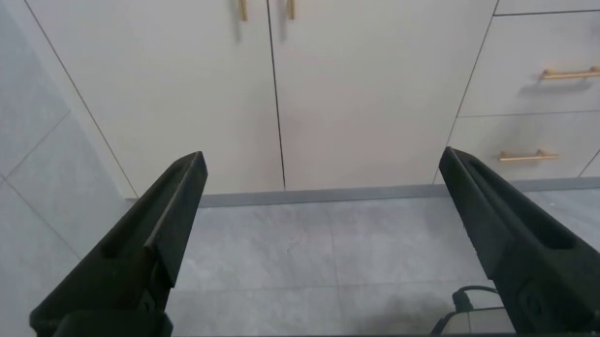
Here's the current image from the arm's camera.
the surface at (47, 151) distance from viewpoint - 0.595 m
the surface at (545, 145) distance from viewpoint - 0.841 m
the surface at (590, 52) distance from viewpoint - 0.657 m
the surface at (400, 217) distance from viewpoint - 0.964 m
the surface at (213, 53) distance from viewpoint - 0.607 m
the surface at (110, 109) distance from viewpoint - 0.675 m
